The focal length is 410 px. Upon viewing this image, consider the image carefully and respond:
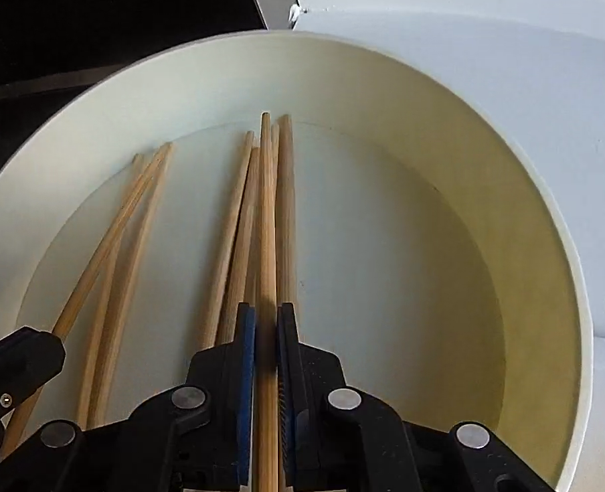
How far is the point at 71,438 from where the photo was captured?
60 mm

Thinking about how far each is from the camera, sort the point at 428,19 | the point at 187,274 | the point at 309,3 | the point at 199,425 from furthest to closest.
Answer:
1. the point at 309,3
2. the point at 428,19
3. the point at 187,274
4. the point at 199,425

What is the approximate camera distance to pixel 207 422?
0.073 meters

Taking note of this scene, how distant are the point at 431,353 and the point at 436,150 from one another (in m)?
0.086

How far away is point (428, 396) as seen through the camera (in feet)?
0.499

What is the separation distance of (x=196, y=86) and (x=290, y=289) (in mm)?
123

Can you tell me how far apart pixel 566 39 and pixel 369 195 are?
0.754 feet

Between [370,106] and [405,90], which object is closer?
[405,90]

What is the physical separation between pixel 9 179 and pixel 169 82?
0.360ft

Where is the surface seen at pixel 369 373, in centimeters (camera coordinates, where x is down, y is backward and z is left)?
(5.2, -16.1, -2.8)

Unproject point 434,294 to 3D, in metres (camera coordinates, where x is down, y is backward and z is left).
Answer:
(0.021, -0.169, -0.056)

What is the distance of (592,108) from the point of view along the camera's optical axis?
21.4 cm

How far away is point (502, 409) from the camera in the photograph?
0.140 m

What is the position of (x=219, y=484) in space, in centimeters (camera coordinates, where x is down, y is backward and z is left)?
(4.3, -6.4, 1.4)

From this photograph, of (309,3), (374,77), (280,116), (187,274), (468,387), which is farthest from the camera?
(309,3)

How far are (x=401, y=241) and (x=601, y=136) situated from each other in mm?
162

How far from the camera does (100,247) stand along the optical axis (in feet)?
0.675

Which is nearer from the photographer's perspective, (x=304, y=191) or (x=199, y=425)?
(x=199, y=425)

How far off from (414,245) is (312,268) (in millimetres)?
47

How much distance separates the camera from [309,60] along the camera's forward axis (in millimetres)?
183

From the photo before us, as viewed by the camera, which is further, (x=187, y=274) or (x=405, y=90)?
(x=187, y=274)

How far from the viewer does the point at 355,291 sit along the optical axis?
177mm

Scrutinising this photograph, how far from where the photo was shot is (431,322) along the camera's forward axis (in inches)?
6.49
